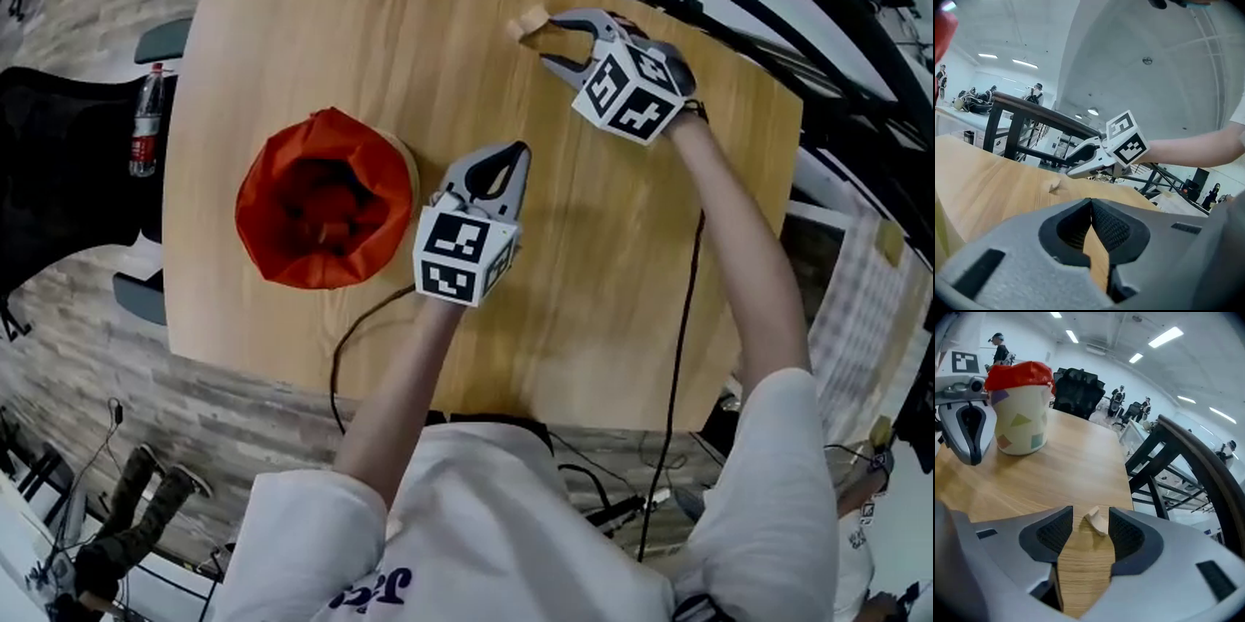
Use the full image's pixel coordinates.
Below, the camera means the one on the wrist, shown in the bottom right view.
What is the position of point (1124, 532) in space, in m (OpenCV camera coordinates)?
(0.029, 0.055, 0.065)

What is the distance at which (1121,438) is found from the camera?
1632 mm

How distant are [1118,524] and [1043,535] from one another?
6.3cm

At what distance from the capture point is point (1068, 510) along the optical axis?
8.8 cm

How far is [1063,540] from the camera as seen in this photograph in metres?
0.078

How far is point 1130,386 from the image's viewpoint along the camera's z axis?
324.7 cm

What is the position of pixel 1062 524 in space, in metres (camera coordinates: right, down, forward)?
(-0.026, 0.054, 0.076)

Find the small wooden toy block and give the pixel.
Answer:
(1094, 521)

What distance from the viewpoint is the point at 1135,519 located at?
0.061 meters

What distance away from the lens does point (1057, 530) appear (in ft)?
0.225

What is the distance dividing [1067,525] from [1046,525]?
0.037 m

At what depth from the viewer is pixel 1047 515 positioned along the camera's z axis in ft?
0.217

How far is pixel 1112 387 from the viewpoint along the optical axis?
3.319m

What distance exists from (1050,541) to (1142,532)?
0.069 meters
